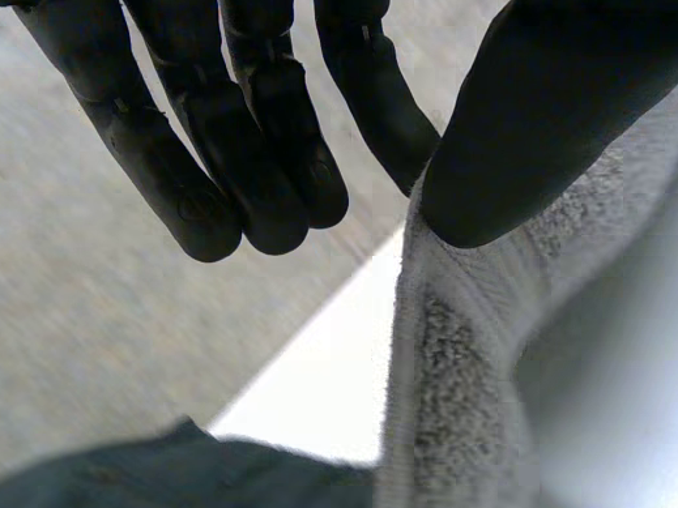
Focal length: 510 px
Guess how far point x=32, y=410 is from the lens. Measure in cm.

In camera coordinates, point x=32, y=410 has a depth of 56.5 centimeters.

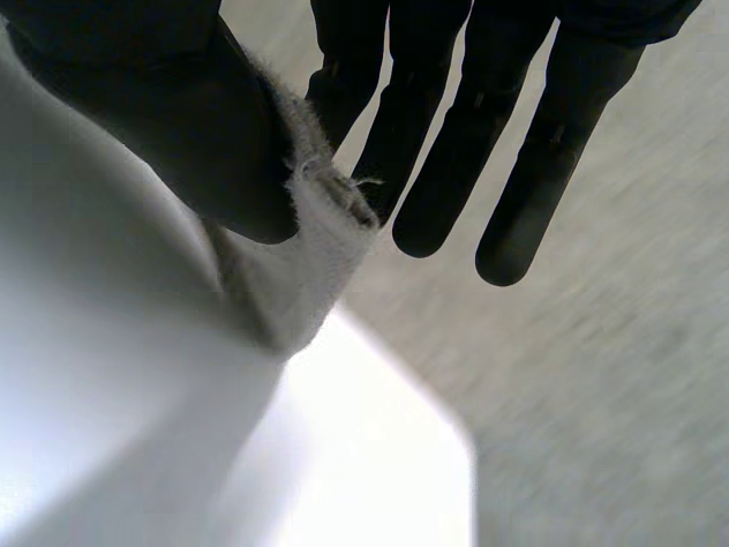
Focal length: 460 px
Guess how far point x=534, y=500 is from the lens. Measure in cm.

In camera coordinates, point x=534, y=500 has a depth of 62.0 centimeters.

